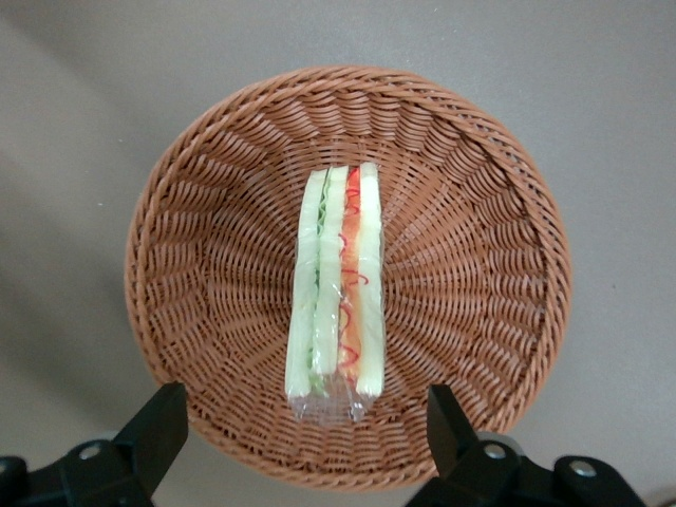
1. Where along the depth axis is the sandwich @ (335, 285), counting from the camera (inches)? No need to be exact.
It's roughly 9in from the lens.
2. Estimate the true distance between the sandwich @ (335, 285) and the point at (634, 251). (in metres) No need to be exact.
Roughly 0.24m in a straight line.
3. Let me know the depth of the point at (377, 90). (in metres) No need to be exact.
The point at (377, 90) sits about 0.24m away.
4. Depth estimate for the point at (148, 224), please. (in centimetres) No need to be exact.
27cm or so.
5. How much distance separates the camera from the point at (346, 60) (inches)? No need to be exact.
Looks like 11in.
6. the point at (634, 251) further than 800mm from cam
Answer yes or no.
no
